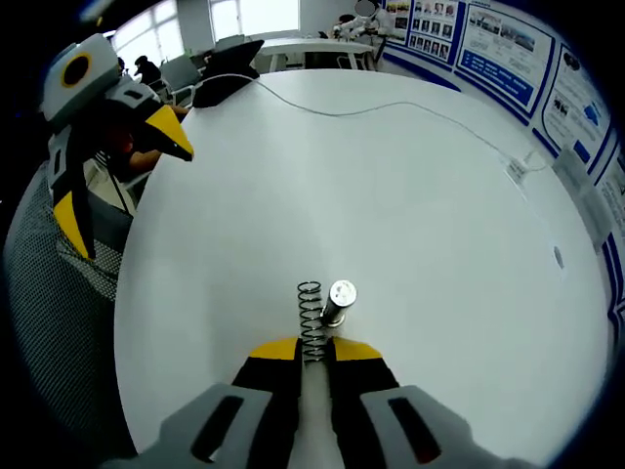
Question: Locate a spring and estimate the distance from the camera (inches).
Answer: (310, 315), 5 inches

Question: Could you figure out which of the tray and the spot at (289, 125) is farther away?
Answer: I can't find the tray in this picture.

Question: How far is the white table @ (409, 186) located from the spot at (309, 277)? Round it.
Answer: Roughly 6 inches

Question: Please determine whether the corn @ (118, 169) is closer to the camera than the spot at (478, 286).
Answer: I'd need a view that shows the corn, and this one doesn't.

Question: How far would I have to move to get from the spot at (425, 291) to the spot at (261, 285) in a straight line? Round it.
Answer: Roughly 5 inches

